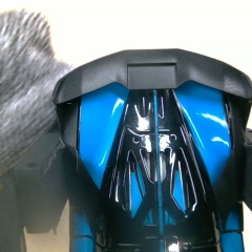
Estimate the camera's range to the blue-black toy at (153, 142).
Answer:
About 7.4 centimeters
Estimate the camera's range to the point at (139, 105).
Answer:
About 7.5 centimeters
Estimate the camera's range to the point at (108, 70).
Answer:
About 7.3 centimeters
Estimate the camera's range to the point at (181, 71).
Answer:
About 7.2 centimeters
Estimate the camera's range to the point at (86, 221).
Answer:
About 7.3 centimeters
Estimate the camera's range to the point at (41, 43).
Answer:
About 10.4 centimeters
